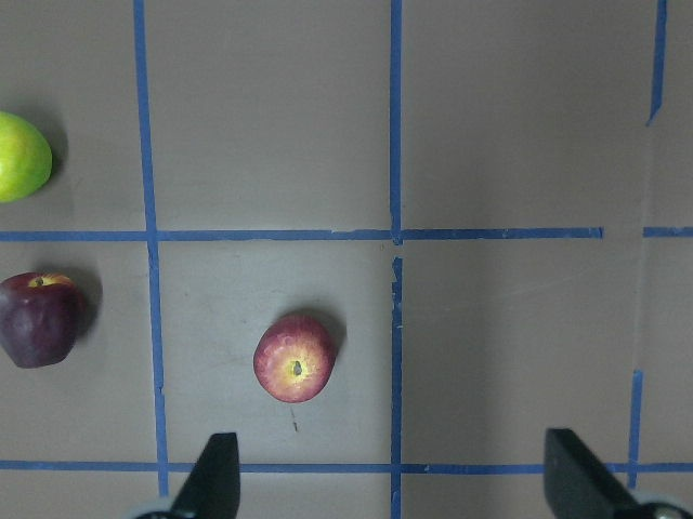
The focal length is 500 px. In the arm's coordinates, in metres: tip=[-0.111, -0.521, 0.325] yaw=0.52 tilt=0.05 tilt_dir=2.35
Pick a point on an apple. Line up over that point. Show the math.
Apple: pixel (295, 357)
Where the gripper would land: (369, 298)
Offset right in the picture ≈ -0.067 m
Offset up in the picture ≈ -0.042 m
Picture right, in the arm's axes = (cos(yaw), sin(yaw)) = (cos(0.52), sin(0.52)) = (0.868, 0.497)
Picture up, in the arm's axes = (-sin(yaw), cos(yaw)) = (-0.497, 0.868)
Move = offset right × picture right + offset up × picture up = -0.067 × (0.868, 0.497) + (-0.042) × (-0.497, 0.868) = (-0.037, -0.070) m
New position = tip + move = (-0.111, -0.521) + (-0.037, -0.070) = (-0.148, -0.591) m
Distance to move = √((-0.037)² + (-0.070)²) = 0.079 m
Lined up before the move (within 0.02 m)? 0.079 ≥ 0.02, so no
